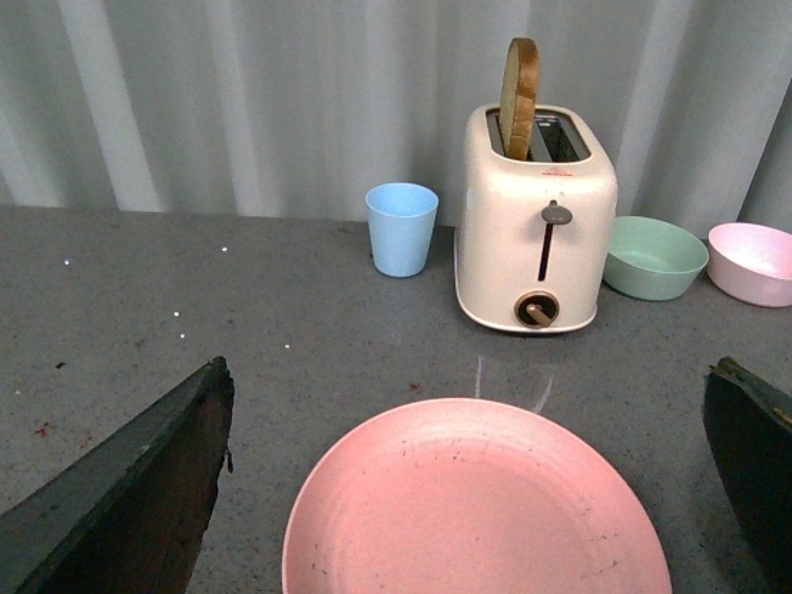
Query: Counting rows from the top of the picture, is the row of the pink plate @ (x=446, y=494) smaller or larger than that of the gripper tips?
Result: larger
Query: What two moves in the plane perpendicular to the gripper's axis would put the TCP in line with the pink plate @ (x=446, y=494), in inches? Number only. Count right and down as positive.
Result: (0.5, 10.8)
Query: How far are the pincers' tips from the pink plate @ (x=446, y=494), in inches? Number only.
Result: 13.1
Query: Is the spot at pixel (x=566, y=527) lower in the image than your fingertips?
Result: yes
